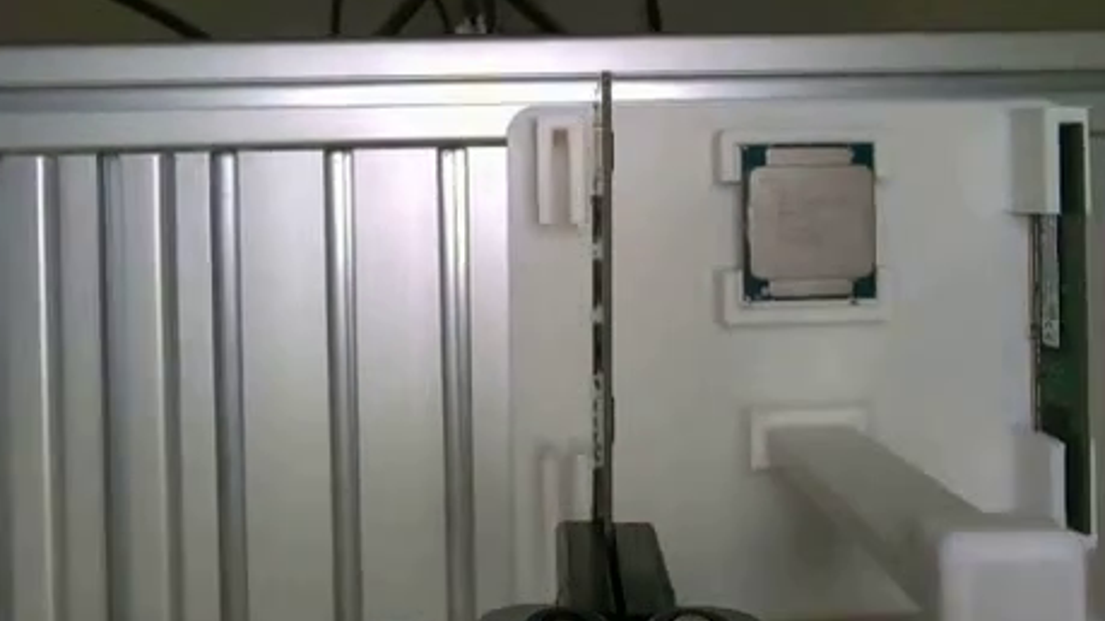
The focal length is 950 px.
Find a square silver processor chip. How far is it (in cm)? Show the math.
Location: (810, 246)
Opposite edges: (808, 145), (808, 297)
Size in pixels = 297 - 145 = 152 px
Actual size: about 5.0 cm
Distance from the camera = focal length * actual size / size in pixels = 950 * 5.0 / 152 = 31.2 cm
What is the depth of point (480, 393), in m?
0.33
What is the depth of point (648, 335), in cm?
32.3
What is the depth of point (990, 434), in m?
0.33
